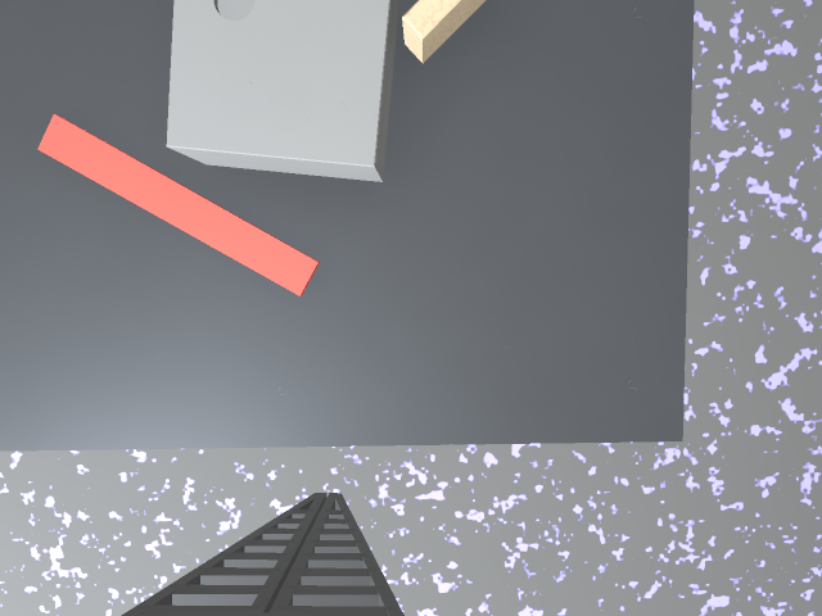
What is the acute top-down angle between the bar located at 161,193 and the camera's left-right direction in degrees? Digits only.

29

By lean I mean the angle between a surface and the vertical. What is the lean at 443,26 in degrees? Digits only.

1

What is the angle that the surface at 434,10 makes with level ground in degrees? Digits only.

1

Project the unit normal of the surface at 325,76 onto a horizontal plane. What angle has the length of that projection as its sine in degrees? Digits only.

0

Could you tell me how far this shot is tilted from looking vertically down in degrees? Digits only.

6

